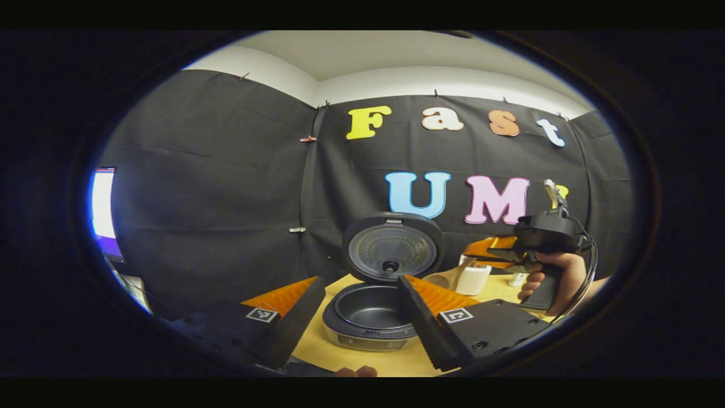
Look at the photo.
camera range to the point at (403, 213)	366 mm
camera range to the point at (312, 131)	1042 mm
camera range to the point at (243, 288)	717 mm
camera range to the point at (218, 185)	624 mm
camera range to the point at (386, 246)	414 mm
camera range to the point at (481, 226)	766 mm
